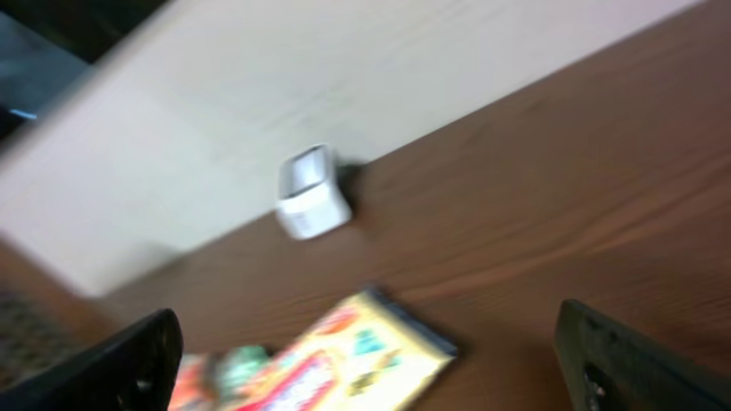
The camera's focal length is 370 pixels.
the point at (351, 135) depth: 622 millimetres
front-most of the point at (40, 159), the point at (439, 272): The point at (439, 272)
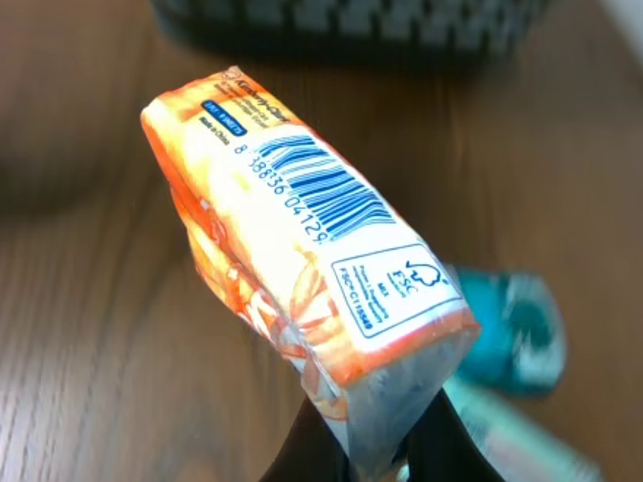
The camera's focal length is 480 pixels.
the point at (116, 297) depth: 274 millimetres
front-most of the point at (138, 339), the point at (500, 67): The point at (138, 339)
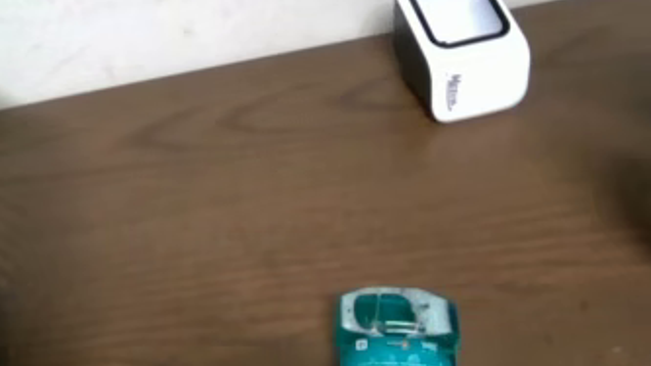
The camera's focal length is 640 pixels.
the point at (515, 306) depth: 444 millimetres
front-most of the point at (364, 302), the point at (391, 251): The point at (364, 302)
